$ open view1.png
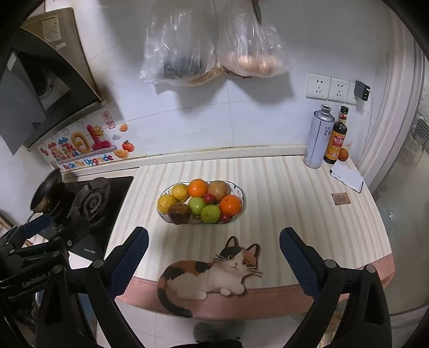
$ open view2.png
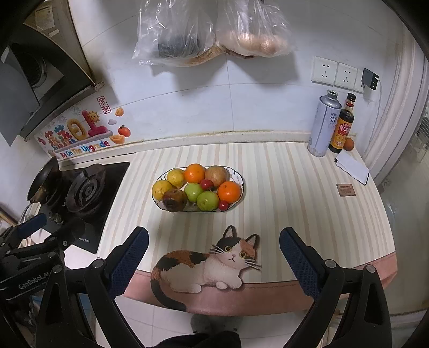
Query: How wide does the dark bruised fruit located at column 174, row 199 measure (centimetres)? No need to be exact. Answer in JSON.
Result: {"value_cm": 7}
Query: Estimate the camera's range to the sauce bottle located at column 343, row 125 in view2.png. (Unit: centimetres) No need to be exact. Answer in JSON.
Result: {"value_cm": 42}
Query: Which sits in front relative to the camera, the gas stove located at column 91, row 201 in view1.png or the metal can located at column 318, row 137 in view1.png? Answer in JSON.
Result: {"value": "metal can"}
